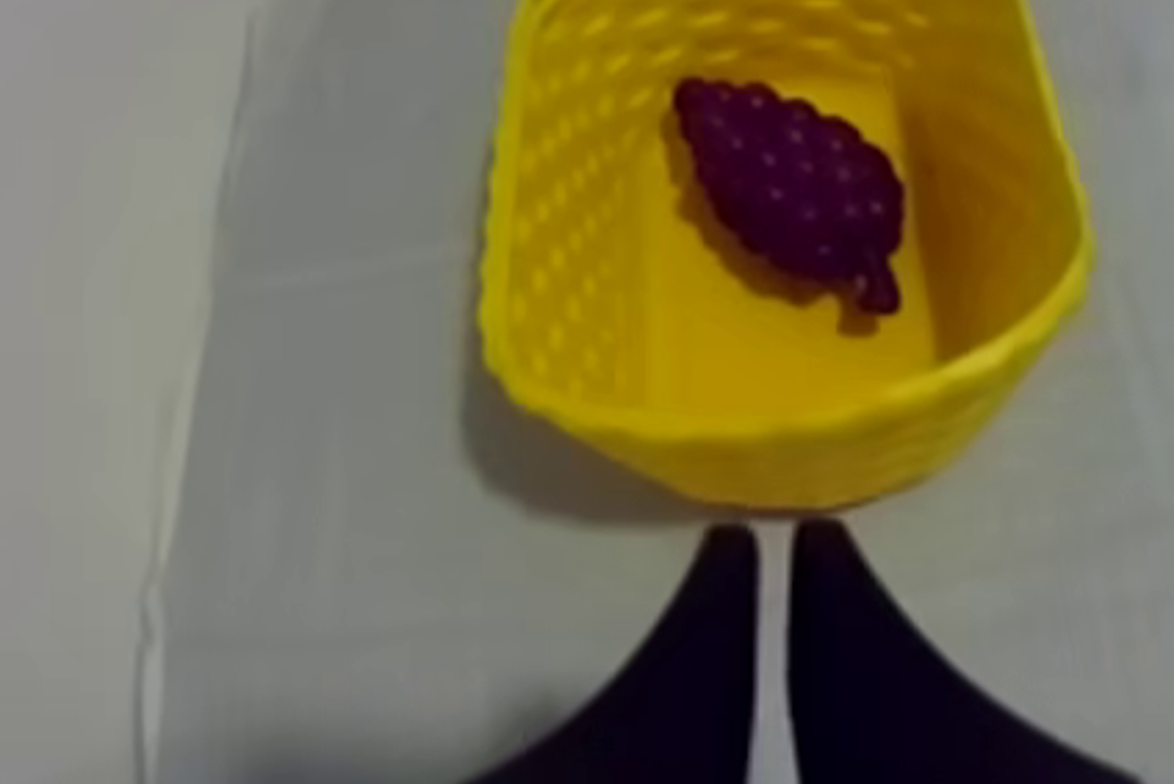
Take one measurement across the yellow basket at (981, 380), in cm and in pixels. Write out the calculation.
Actual size ≈ 20.0 cm
Opposite edges: (489, 186), (1084, 205)
Size in pixels = √((1084 − 489)² + (205 − 186)²) = 595 px
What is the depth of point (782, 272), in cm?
42.8
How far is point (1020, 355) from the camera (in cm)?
30.4
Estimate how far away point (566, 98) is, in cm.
43.1
